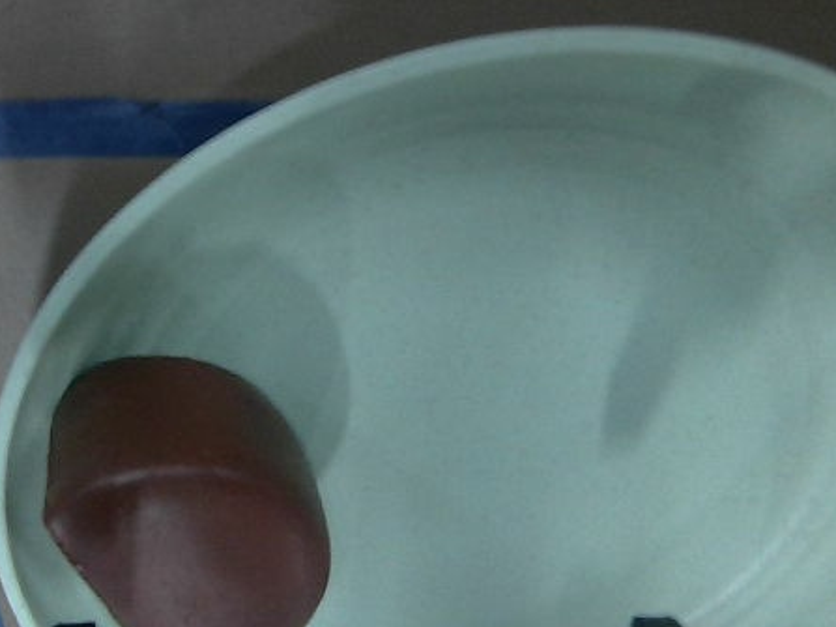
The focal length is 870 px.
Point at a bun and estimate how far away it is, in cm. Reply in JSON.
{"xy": [189, 515], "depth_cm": 14.2}
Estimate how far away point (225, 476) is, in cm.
14.3
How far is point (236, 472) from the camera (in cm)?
14.4
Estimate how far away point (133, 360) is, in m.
0.160
